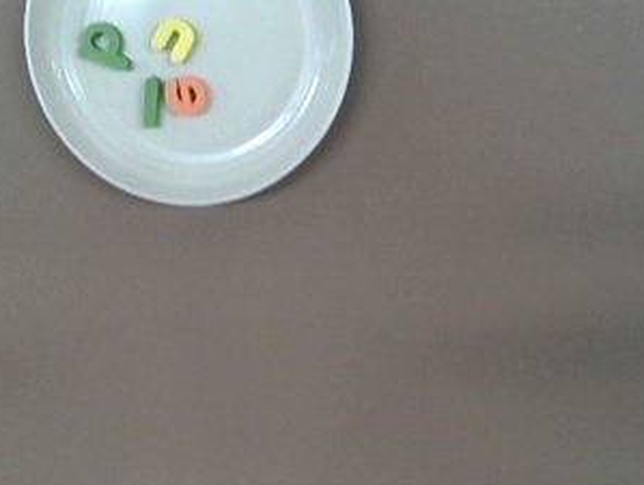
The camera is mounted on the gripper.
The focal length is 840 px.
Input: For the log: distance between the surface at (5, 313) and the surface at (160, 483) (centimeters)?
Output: Roughly 16.8 cm
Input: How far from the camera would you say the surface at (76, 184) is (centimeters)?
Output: Roughly 54.8 cm
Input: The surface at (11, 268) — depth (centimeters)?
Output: Roughly 56.2 cm
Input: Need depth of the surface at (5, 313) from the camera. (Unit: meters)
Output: Roughly 0.570 m
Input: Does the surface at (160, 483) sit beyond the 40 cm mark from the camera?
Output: Yes
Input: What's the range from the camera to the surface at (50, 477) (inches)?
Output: Roughly 23.7 in
